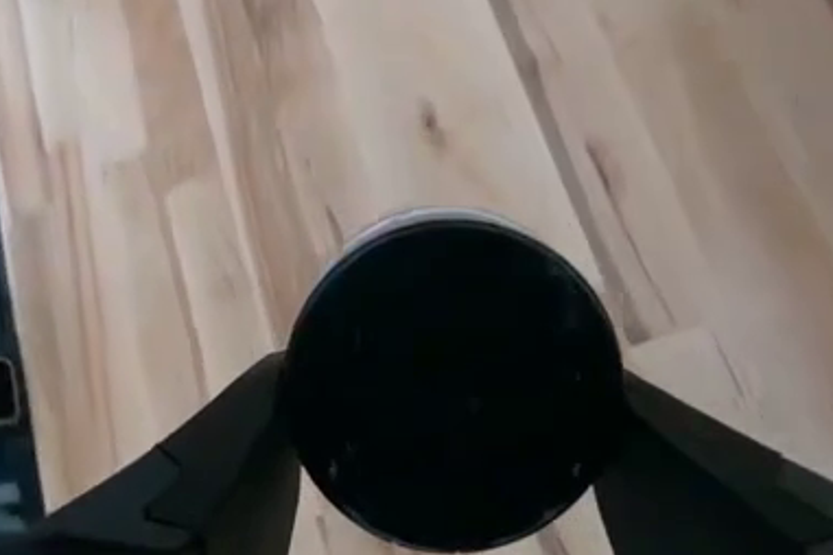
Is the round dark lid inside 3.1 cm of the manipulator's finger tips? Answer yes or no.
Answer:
yes
